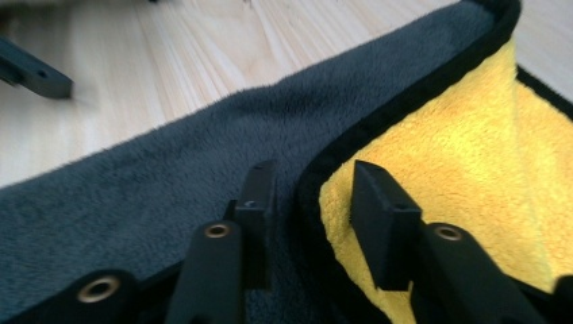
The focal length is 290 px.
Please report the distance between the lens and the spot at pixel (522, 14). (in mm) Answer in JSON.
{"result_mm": 181}
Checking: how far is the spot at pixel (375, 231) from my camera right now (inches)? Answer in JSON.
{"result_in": 3.0}
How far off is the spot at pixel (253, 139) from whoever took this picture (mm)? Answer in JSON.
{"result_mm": 136}
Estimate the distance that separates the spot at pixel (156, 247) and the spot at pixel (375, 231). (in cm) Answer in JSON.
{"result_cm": 8.4}
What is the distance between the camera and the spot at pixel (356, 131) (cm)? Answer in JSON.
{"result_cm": 11.1}
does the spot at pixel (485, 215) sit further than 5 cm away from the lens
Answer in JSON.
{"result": true}
